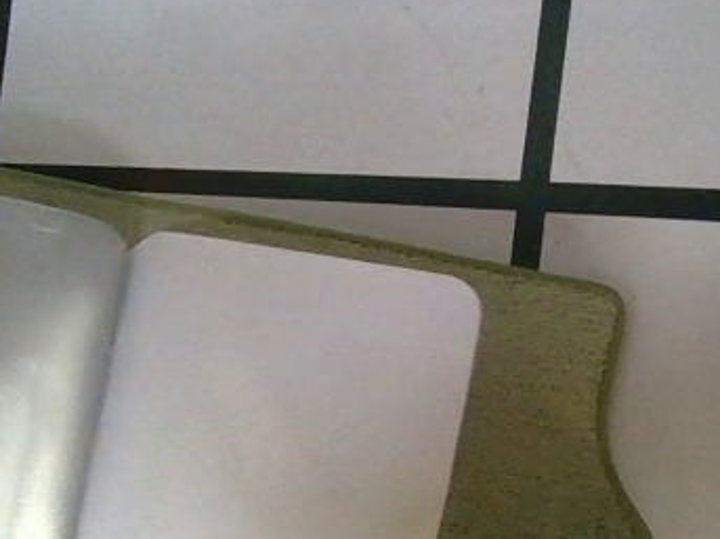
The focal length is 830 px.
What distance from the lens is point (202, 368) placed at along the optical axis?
123 mm

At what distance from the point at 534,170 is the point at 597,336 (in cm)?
2.4

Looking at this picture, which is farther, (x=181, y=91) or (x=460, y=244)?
(x=181, y=91)

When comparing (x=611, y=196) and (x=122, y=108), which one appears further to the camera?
(x=122, y=108)

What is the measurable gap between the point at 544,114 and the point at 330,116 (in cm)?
3.2

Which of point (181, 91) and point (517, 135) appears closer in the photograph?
point (517, 135)

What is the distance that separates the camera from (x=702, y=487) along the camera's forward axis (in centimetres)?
9.5

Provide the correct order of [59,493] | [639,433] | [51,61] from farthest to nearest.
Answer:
1. [51,61]
2. [59,493]
3. [639,433]

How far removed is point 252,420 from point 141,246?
34mm

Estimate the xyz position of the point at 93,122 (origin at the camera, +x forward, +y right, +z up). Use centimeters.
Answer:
(14.4, -4.4, 2.4)

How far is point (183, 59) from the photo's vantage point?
0.449ft

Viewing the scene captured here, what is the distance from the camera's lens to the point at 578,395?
3.93 inches

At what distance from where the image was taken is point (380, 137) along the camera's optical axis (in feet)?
0.394

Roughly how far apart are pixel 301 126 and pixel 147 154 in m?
0.028

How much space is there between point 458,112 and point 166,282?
5.0 centimetres

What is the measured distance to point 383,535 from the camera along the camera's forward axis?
0.106 metres

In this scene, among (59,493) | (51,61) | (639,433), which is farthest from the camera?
(51,61)

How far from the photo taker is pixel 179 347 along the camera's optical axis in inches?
4.92

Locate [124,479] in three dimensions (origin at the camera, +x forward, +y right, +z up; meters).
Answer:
(0.125, -0.035, -0.032)

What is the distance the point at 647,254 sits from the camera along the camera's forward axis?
0.333 ft

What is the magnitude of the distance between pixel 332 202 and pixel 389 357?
2.5cm

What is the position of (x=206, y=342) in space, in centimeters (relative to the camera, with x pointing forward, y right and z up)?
(12.3, -2.2, -1.1)

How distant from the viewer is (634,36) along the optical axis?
0.106 m
